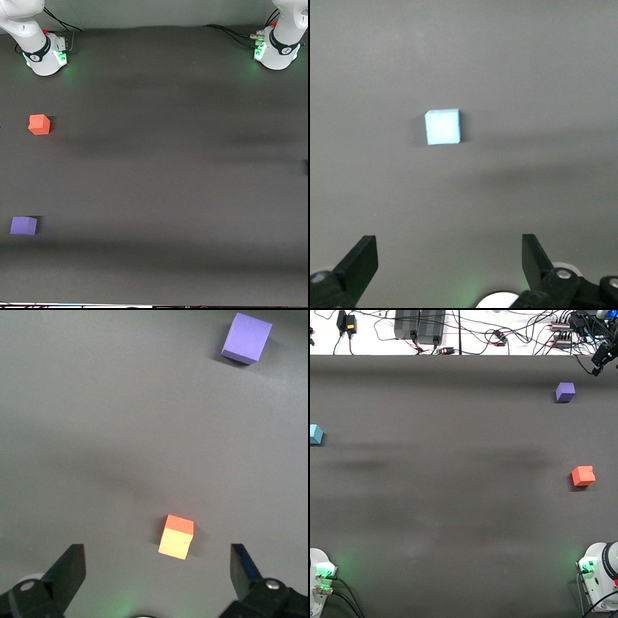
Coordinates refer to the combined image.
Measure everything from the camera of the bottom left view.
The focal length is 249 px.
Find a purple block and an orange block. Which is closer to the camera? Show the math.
Purple block: at (246, 337), depth ≈ 41.3 cm
Orange block: at (176, 536), depth ≈ 51.8 cm
Compare the depths: 41.3 < 51.8
Closer to the camera: purple block
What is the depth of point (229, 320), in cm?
45.9
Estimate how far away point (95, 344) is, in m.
0.49
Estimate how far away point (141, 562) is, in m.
0.61
